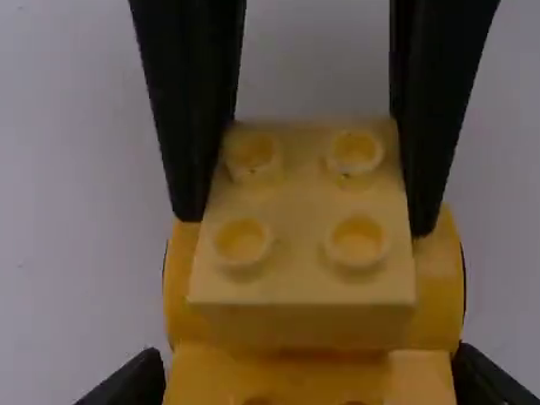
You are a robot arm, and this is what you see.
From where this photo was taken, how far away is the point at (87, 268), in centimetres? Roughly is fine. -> Its depth is about 12 cm.
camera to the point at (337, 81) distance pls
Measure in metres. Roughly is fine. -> I'd estimate 0.16 m.
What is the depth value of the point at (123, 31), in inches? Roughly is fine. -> Its depth is about 8 in.
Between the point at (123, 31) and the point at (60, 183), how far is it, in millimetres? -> Just about 81 mm.
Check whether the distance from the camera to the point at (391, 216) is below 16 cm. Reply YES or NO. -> YES.
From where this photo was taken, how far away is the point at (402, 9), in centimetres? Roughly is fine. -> About 9 cm from the camera.
